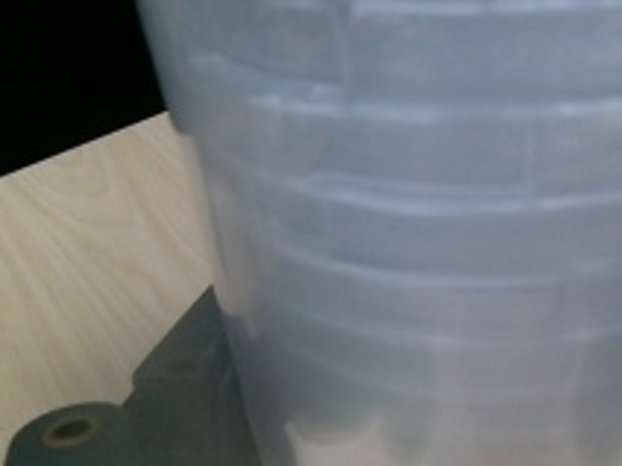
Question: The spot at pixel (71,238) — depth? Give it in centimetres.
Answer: About 36.7 cm.

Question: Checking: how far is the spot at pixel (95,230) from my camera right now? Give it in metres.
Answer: About 0.370 m.

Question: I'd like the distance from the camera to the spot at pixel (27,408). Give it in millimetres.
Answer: About 273 mm.

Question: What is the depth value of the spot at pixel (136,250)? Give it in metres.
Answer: About 0.346 m.

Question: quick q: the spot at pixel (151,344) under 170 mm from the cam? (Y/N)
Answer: N.

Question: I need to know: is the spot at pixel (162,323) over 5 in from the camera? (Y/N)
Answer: Y.

